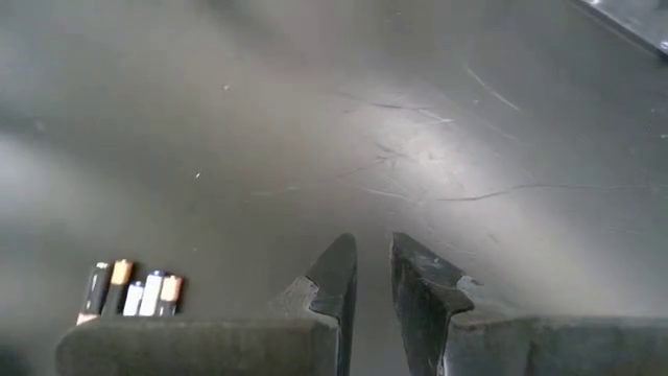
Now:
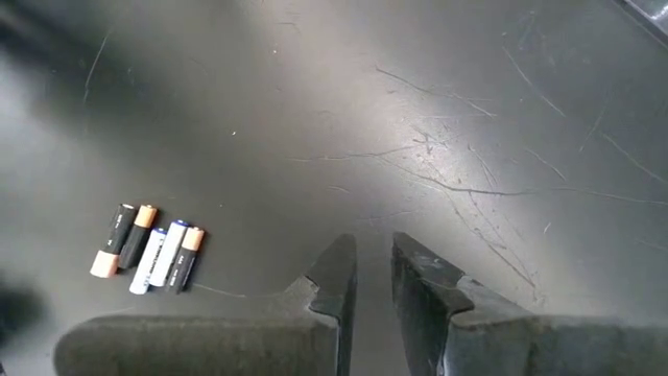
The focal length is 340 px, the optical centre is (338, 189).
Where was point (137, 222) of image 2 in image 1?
[113, 280]
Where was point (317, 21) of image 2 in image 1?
[266, 51]
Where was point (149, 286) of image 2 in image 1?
hidden
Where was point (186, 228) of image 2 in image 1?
[163, 278]
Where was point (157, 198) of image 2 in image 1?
[129, 254]
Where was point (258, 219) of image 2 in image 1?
[234, 259]
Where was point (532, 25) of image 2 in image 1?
[476, 26]
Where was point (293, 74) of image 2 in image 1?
[249, 107]
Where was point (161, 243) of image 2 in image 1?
[140, 297]
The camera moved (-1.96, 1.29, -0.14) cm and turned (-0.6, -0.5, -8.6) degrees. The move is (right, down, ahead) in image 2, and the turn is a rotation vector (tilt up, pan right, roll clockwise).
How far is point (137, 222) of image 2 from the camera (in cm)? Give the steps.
Same point in image 1: (113, 280)
Lens distortion: small
With the camera's turn undone = (113, 280) rotated by (0.6, 0.5, 8.6) degrees = (107, 242)
Parallax in x = 107 − 137 = -30 px
Pixels from centre = 107 − 338 = -231 px
Depth = (focal length × move right − pixels from centre × move ahead) / parallax = (340 × (-1.96) − (-231) × (-0.14)) / (-30) = (-666.4 − 32.34) / (-30) = -698.74 / (-30) = 23.3 cm
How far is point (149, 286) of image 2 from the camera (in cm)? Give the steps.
Same point in image 1: hidden, so can't triangulate
Estimated depth ≈ 23.1 cm
